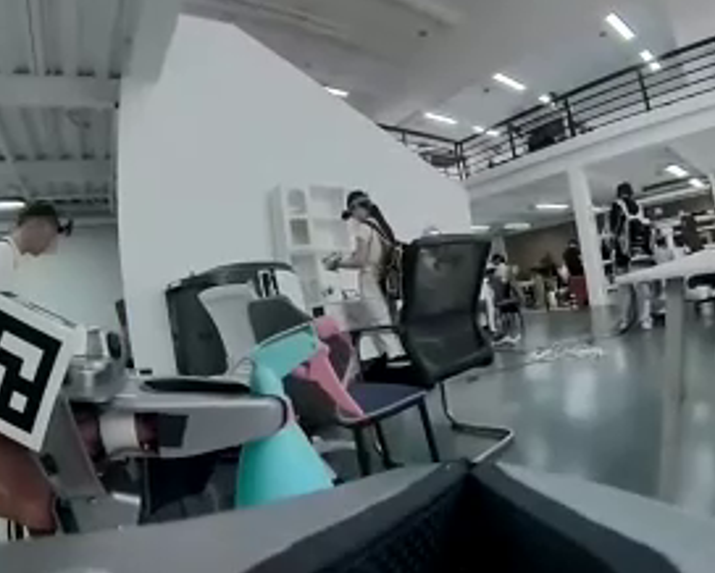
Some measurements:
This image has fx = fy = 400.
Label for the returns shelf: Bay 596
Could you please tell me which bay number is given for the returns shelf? The returns shelf is labelled Bay 596.
Nearer to camera: pixel (513, 374), or the bottle at pixel (277, 456)? the bottle at pixel (277, 456)
how far is it pixel (513, 374) to the bottle at pixel (277, 456)
[m] Roughly is fine. 3.0 m
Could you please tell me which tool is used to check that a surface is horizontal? A spirit level.
Does the camera see pixel (219, 130) at a greater distance than pixel (279, 458)? yes
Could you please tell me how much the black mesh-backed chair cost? Sorry, I can't tell its price.
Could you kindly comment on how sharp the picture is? The picture is rather soft and blurry, with little fine detail.
is pixel (174, 208) behind pixel (287, 224) depth-wise no
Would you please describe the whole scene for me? This is a large indoor workspace with a shiny grey floor, a tall white partition and an upper level with a black railing. Several people are standing around, and there are dark chairs and a white shelf in the middle of the room. In the foreground, there is a teal and pink object beside grey equipment and a black-and-white square marker.
